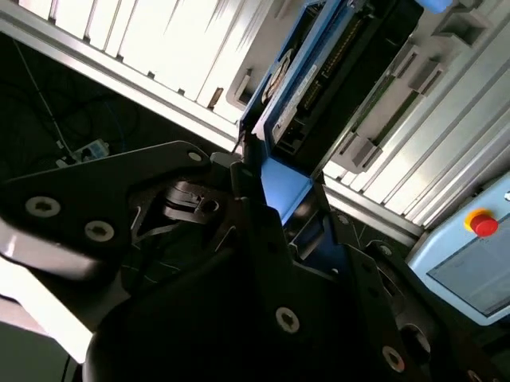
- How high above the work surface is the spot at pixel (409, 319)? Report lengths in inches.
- 12.8 inches
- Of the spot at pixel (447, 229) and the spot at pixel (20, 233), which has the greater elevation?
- The spot at pixel (20, 233)
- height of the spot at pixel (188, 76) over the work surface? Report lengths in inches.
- 0.0 inches
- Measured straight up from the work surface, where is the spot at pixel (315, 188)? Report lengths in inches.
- 10.9 inches
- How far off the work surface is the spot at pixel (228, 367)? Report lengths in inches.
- 14.1 inches
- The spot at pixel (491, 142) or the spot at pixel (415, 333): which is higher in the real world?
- The spot at pixel (415, 333)
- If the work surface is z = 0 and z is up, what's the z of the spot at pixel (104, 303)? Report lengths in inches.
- 13.7 inches
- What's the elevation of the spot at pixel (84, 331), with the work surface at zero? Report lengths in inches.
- 14.0 inches
